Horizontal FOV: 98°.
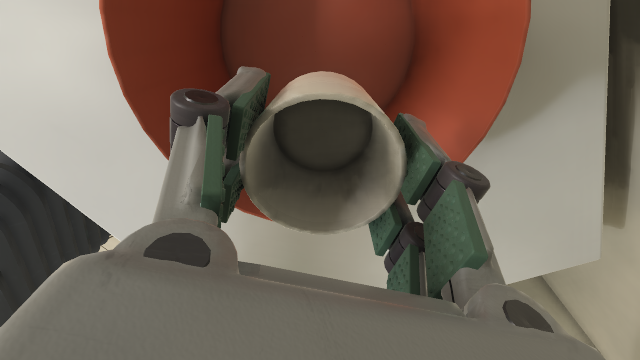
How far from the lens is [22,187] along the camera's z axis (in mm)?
539

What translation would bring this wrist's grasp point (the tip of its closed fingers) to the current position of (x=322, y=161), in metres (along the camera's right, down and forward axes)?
(0.001, 0.001, 0.030)

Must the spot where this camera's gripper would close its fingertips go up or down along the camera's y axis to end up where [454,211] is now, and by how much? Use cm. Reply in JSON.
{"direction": "down", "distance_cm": 2.0}

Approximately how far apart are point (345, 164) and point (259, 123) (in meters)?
0.072

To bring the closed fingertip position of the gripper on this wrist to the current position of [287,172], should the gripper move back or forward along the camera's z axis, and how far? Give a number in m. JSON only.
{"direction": "forward", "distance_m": 0.020}

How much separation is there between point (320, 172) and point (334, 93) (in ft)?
0.238

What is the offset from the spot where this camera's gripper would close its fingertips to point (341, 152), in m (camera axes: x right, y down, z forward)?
(0.011, -0.004, 0.027)

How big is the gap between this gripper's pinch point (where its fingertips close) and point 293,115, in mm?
30

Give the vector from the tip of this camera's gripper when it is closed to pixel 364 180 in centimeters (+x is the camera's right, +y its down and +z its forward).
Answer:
(2.2, 1.1, 1.2)

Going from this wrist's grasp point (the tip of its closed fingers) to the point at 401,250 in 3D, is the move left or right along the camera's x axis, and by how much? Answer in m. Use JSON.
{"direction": "right", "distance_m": 0.031}

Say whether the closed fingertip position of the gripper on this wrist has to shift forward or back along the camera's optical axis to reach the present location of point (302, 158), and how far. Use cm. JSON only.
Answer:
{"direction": "forward", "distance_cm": 2.9}

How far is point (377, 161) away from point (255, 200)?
0.061 m

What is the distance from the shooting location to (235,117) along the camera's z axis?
0.087 metres

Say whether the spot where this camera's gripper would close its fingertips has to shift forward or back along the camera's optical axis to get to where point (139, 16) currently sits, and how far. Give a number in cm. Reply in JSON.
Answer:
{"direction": "forward", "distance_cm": 3.2}

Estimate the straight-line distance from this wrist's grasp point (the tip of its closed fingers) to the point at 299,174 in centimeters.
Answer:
2.9

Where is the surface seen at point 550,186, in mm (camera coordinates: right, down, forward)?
(265, 7, 323)

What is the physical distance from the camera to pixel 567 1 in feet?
0.729

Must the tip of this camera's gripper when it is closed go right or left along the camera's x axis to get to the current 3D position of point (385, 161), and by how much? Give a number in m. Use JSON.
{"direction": "right", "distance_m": 0.029}

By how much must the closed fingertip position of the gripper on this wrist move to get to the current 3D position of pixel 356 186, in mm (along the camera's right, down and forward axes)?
(18, 14, 14)

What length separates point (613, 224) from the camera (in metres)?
0.459
